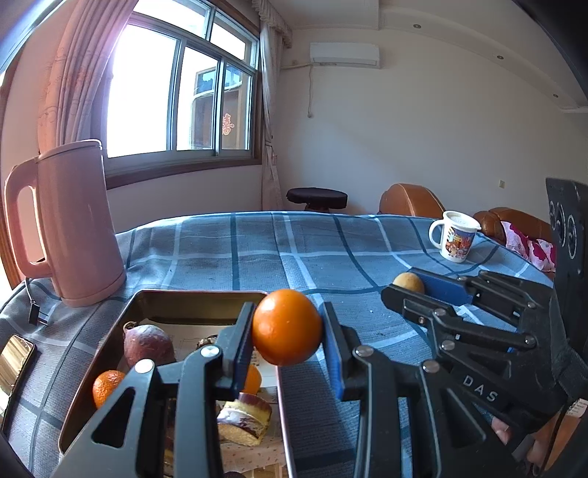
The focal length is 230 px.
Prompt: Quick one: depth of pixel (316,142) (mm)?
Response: 2329 millimeters

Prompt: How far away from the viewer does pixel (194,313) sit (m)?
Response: 0.222 meters

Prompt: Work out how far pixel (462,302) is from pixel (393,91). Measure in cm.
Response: 269.5 centimeters

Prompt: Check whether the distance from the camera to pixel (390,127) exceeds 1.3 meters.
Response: yep

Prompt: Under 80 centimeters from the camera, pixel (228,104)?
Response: nope

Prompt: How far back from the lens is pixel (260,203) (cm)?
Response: 249.2 centimeters

